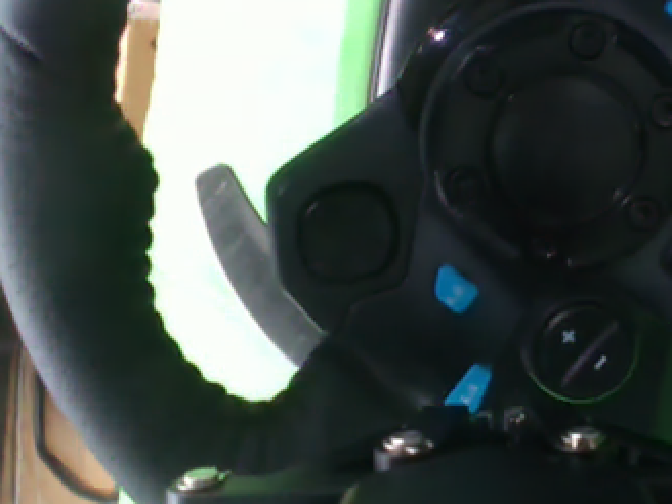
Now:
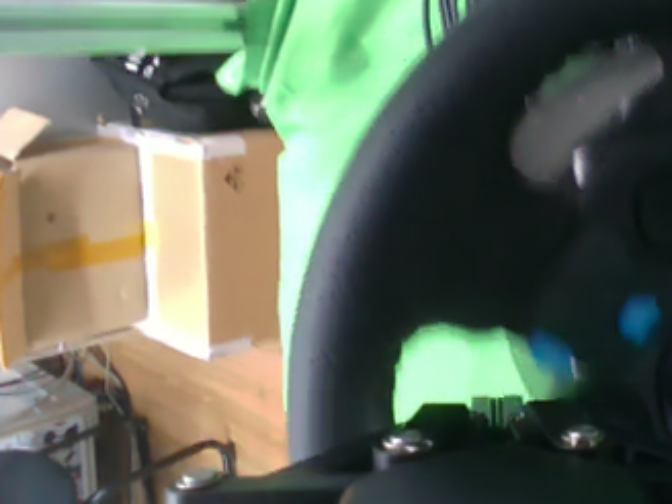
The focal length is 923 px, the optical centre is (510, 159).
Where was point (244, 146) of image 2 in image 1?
hidden
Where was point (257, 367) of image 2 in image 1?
hidden
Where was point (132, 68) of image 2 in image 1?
out of view
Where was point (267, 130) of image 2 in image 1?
hidden
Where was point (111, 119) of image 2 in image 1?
out of view
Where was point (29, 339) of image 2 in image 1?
out of view
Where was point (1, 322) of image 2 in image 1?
out of view
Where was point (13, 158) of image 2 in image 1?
out of view
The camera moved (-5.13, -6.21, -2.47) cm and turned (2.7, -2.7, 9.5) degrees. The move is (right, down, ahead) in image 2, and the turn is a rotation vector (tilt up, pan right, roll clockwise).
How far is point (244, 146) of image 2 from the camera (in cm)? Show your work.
Same point in image 1: hidden, so can't triangulate
Estimated depth ~ 165.8 cm
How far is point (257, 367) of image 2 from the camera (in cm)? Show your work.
Same point in image 1: hidden, so can't triangulate
Estimated depth ~ 230.2 cm
